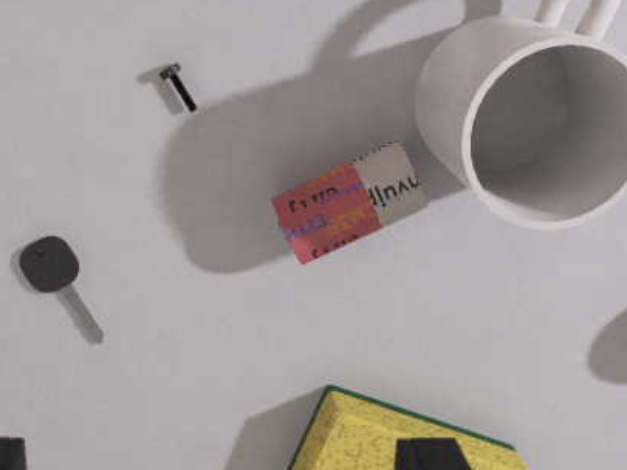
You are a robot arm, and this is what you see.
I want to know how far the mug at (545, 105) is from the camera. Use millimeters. 441 mm
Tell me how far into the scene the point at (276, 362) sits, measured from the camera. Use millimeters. 469 mm
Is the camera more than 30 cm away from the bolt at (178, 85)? yes
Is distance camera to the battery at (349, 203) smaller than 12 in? no
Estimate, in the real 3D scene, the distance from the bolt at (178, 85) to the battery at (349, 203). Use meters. 0.089 m
